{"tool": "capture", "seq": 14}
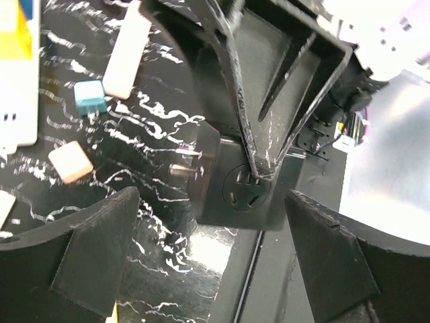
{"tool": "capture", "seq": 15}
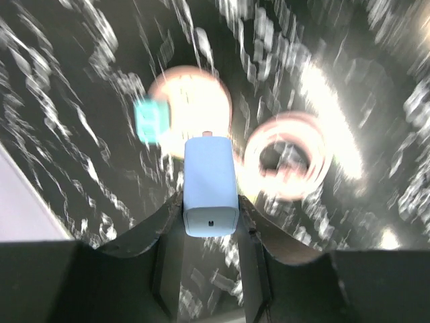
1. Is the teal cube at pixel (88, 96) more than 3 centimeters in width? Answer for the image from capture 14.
yes
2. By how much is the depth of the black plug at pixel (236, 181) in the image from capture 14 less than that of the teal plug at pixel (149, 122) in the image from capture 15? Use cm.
11.9
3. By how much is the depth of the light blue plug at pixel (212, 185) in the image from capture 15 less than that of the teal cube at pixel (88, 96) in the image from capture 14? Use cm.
27.9
